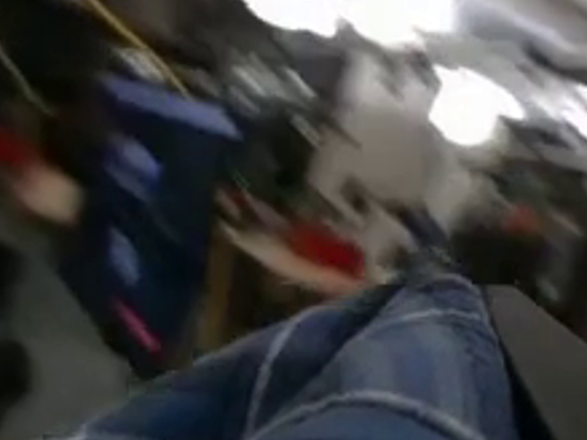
How far does point (510, 248) lie from the point of view of this shot (feet)? Roughly 16.5 feet from the viewpoint.
Ranking point (138, 132) and point (542, 146) by distance from the camera, which comes out farther? Looks like point (542, 146).
Out of point (167, 307) and point (314, 108), which is closer in? I'd say point (167, 307).
what's the real distance point (542, 146) to point (188, 234)
Answer in feet. It's about 14.1 feet.
Depth estimate for point (129, 130), please. Answer in feet. Roughly 4.5 feet from the viewpoint.
please estimate depth for point (188, 234)
Answer in feet. It's roughly 3.7 feet from the lens.
Can you measure point (314, 108) to point (510, 248) (feet)? Just about 4.8 feet.
Based on this photo, what's the distance between point (129, 130) and point (167, 307) (feet)? Best guess: 1.2 feet.
